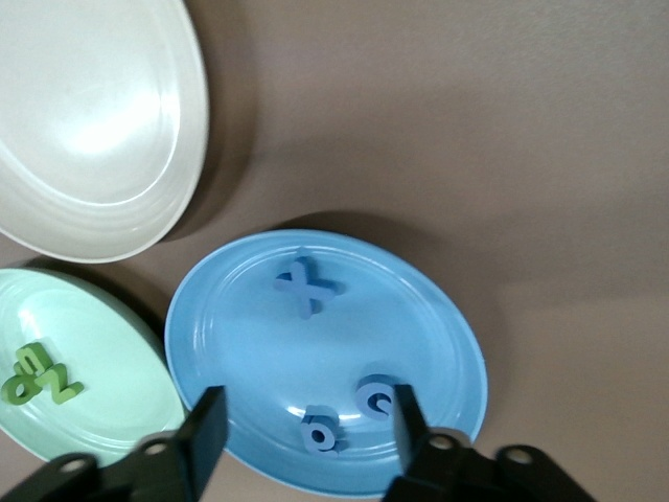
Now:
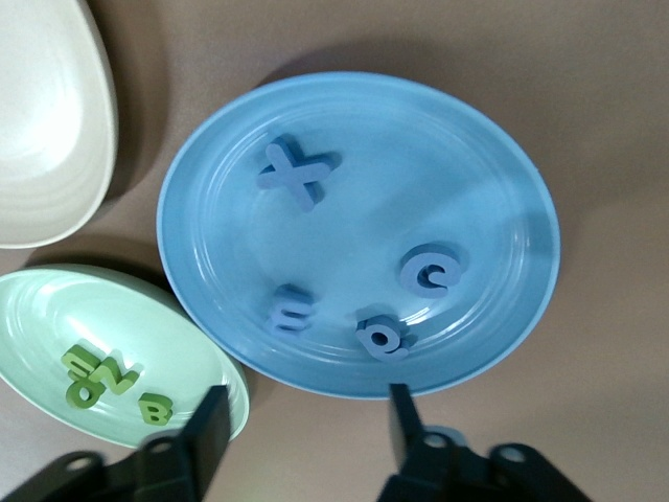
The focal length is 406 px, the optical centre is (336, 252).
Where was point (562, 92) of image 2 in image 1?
[518, 308]
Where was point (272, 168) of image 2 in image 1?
[289, 277]
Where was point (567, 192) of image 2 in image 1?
[501, 376]
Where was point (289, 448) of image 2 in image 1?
out of view
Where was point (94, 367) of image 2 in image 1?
[45, 369]
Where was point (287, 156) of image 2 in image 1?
[305, 273]
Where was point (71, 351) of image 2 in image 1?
[30, 347]
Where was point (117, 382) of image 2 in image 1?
[61, 390]
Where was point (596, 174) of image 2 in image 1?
[525, 371]
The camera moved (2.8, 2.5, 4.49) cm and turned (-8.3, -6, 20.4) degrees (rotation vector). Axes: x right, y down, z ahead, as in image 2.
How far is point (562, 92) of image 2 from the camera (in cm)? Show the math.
Same point in image 1: (518, 308)
Lens distortion: small
Corrected for the turn = (518, 308) rotated by (8.3, 6, -20.4) degrees = (570, 173)
Disparity in y = 173 - 92 = 81 px
Pixels from centre = 173 - 252 = -79 px
Depth = (focal length * move down - pixels from centre * move ahead) / disparity = (406 * 2.5 - (-79) * 4.49) / 81 = (1015 - (-354.71)) / 81 = 1369.71 / 81 = 16.9 cm
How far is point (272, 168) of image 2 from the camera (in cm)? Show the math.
Same point in image 1: (289, 277)
Lens distortion: small
Corrected for the turn = (289, 277) rotated by (8.3, 6, -20.4) degrees = (332, 227)
Disparity in x = 332 - 272 = 60 px
Pixels from centre = 332 - 336 = -4 px
Depth = (focal length * move right - pixels from centre * move ahead) / disparity = (406 * 2.8 - (-4) * 4.49) / 60 = (1136.8 - (-17.96)) / 60 = 1154.76 / 60 = 19.2 cm
